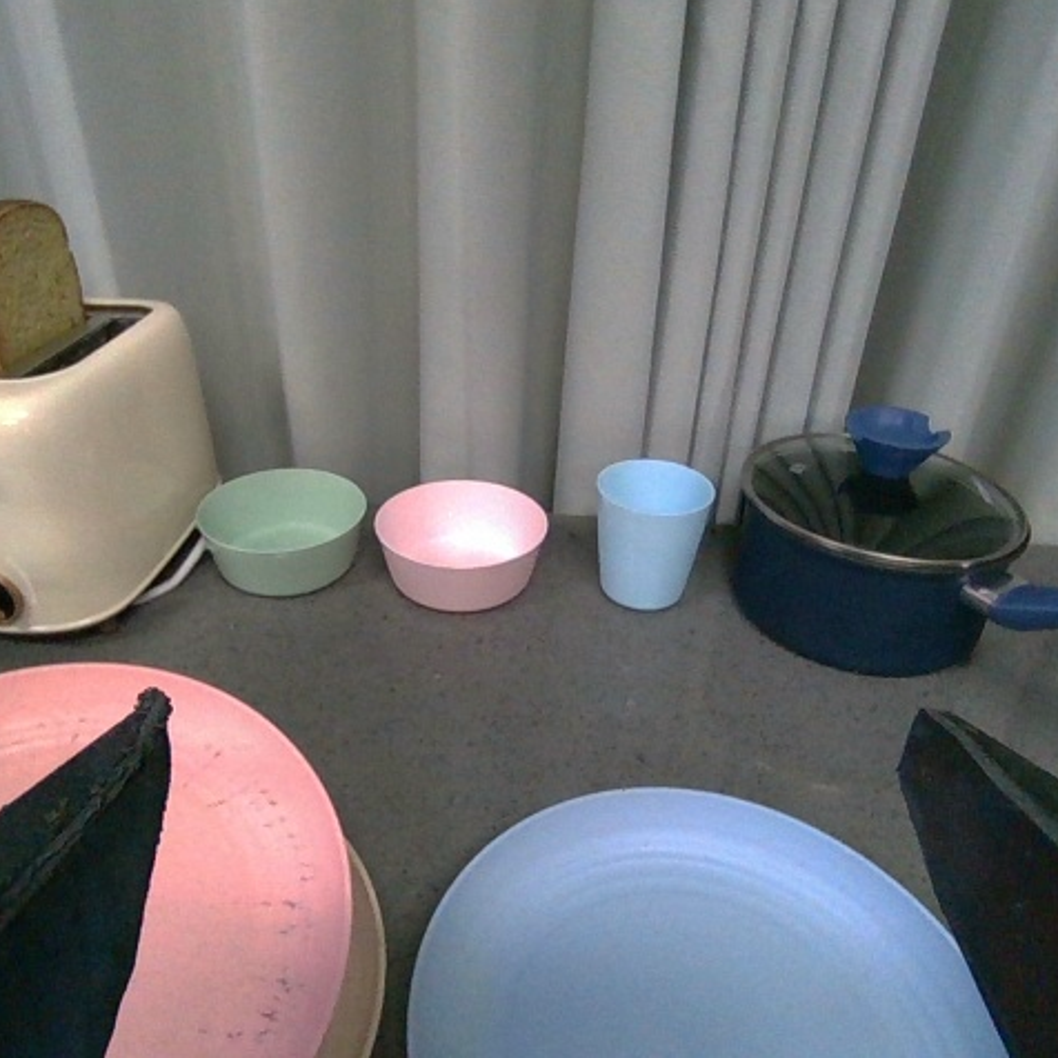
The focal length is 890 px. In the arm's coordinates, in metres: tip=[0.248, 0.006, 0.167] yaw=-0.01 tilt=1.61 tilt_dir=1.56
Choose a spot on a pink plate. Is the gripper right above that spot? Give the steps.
Pink plate: at (241, 967)
Going straight down, the gripper lands: below the picture
Error right in the picture ~ -0.092 m
Error up in the picture ~ 0.131 m
Picture right, in the arm's axes = (cos(yaw), sin(yaw)) = (cos(-0.01), sin(-0.01)) = (1.000, -0.010)
Picture up, in the arm's axes = (-sin(yaw), cos(yaw)) = (0.010, 1.000)
Move = error right * picture right + error up * picture up = -0.092 * (1.000, -0.010) + 0.131 * (0.010, 1.000) = (-0.091, 0.132) m
New position = tip + move = (0.248, 0.006) + (-0.091, 0.132) = (0.157, 0.138) m
Distance to move = sqrt((-0.091)**2 + 0.132**2) = 0.160 m
Lined up (within 0.02 m)? 0.160 >= 0.02, so no
